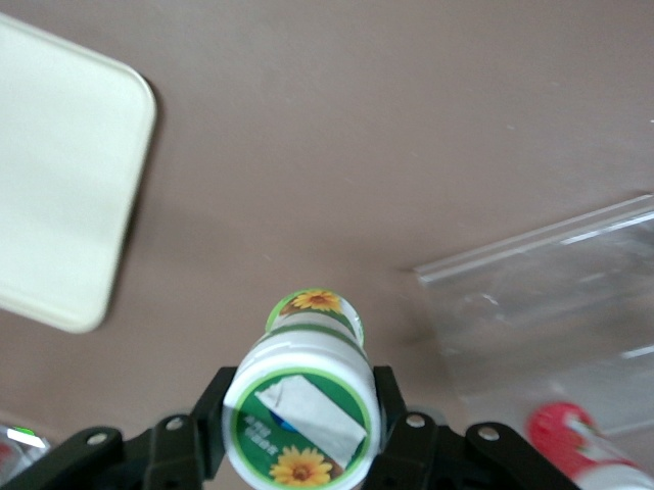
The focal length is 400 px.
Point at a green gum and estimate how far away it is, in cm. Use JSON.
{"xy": [304, 401], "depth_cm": 12.6}
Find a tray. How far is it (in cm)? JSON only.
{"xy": [63, 194], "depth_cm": 37.5}
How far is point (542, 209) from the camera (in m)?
0.364
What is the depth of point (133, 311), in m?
0.405
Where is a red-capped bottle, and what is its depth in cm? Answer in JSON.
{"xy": [577, 449], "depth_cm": 26.5}
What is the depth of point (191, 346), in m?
0.413
